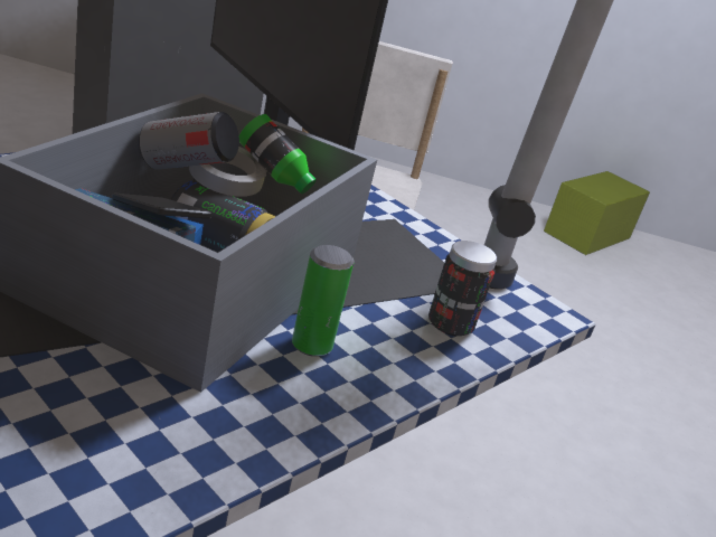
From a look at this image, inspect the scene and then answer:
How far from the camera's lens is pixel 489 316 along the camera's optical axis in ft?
3.802

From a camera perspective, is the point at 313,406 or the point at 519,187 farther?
the point at 519,187

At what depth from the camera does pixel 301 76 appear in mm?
1329

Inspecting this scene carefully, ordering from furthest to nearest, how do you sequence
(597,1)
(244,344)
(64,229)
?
(597,1), (244,344), (64,229)

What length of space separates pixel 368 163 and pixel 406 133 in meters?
1.445

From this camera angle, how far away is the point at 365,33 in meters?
1.158

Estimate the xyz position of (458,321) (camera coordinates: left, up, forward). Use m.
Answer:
(-0.136, -0.072, 1.072)

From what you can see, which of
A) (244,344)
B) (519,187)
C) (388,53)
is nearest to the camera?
(244,344)

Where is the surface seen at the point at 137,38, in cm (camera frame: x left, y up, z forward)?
(74.9, 77.9, 268.0)

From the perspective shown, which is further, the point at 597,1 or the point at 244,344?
the point at 597,1

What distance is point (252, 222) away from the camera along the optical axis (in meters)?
1.061

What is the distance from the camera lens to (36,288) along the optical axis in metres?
0.923

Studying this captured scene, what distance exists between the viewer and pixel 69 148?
3.165ft

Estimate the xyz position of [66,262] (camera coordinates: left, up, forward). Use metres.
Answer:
(0.326, 0.007, 0.886)

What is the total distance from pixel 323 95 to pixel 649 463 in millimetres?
1606

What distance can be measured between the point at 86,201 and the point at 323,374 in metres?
0.336

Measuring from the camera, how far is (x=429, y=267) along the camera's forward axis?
4.079 ft

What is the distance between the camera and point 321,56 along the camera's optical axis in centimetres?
126.8

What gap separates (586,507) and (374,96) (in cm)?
135.1

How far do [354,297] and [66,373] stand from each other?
41.2 cm

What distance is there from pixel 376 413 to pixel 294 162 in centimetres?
38.8

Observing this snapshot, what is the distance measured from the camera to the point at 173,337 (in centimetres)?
85.9
